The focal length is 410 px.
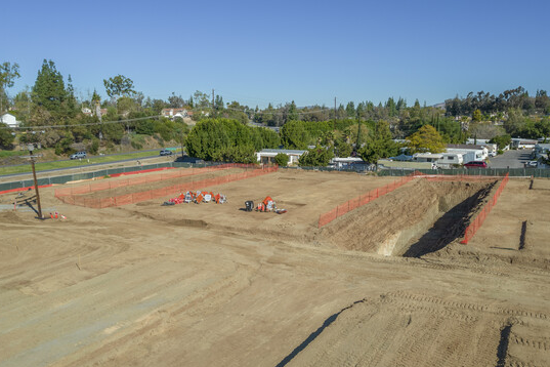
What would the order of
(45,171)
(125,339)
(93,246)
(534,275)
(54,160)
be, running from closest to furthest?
(125,339), (534,275), (93,246), (45,171), (54,160)

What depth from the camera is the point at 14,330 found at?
14.2 meters

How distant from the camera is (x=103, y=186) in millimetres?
49013

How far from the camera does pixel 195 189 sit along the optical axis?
4643 cm

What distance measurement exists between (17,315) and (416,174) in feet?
162

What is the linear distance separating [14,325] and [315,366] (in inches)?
418

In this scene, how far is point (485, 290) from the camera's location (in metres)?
16.5

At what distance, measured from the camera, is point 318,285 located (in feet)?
58.8

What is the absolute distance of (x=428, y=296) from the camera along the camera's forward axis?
16000 millimetres

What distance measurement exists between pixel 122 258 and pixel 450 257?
1721cm

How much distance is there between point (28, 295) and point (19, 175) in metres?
49.4

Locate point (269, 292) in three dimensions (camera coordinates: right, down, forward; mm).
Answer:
(-205, 4596, 17294)

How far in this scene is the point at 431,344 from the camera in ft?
40.3

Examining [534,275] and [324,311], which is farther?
[534,275]

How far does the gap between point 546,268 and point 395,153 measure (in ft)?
154

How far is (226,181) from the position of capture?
171 ft

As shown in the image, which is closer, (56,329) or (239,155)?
(56,329)

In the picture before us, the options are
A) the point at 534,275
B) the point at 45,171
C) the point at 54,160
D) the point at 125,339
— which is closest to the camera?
the point at 125,339

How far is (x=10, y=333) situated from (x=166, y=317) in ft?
16.2

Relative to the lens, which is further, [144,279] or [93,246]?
[93,246]

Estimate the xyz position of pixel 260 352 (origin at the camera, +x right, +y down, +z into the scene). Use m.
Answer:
(-0.43, 5.18, 12.60)

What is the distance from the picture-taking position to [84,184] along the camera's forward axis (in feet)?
165

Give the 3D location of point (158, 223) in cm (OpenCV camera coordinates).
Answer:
(-837, 292, 2999)
